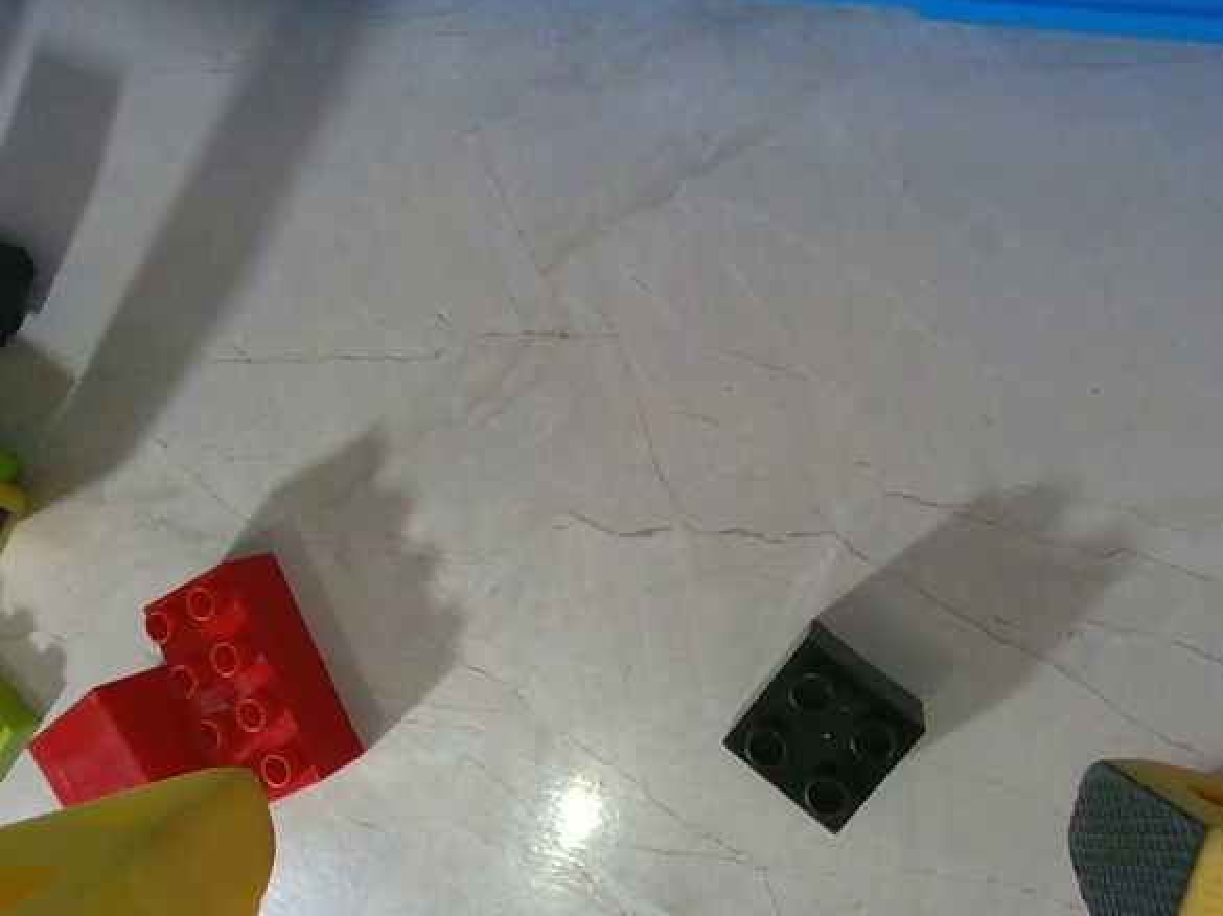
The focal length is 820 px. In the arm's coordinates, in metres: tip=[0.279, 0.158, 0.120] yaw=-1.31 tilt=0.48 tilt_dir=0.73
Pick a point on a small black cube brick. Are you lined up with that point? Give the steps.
Small black cube brick: pixel (828, 728)
Going straight down, the gripper lands at: (774, 629)
Error right in the image ~ 0.014 m
Error up in the image ~ -0.018 m
Image right, in the arm's axes = (cos(yaw), sin(yaw)) = (cos(-1.31), sin(-1.31)) = (0.258, -0.966)
Image up, in the arm's axes = (-sin(yaw), cos(yaw)) = (0.966, 0.258)
Move = error right * image right + error up * image up = 0.014 * (0.258, -0.966) + (-0.018) * (0.966, 0.258) = (-0.014, -0.018) m
Target = tip + move = (0.279, 0.158) + (-0.014, -0.018) = (0.265, 0.140) m
Distance to move = sqrt((-0.014)**2 + (-0.018)**2) = 0.023 m
Lined up (within 0.02 m)? 0.023 >= 0.02, so no
